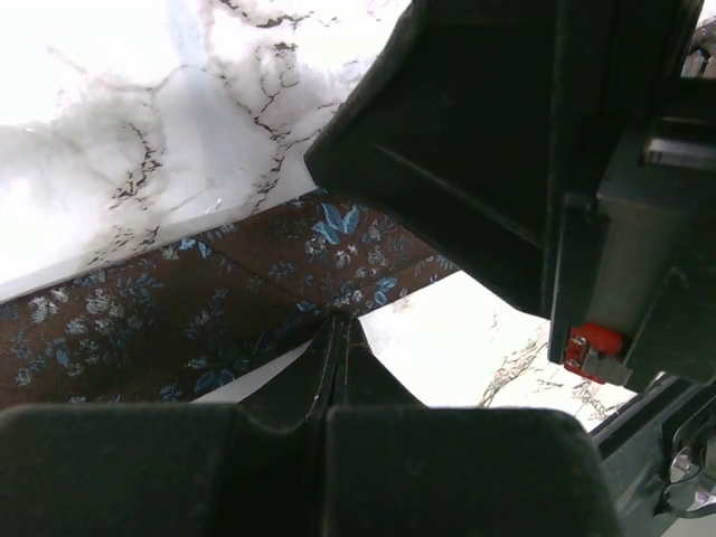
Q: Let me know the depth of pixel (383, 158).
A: Around 10.2 cm.
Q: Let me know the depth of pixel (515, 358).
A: Around 20.9 cm.
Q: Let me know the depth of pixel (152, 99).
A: Around 11.0 cm.
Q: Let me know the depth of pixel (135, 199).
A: Around 11.4 cm.
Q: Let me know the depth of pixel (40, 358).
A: Around 11.1 cm.
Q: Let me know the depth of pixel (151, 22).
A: Around 10.6 cm.
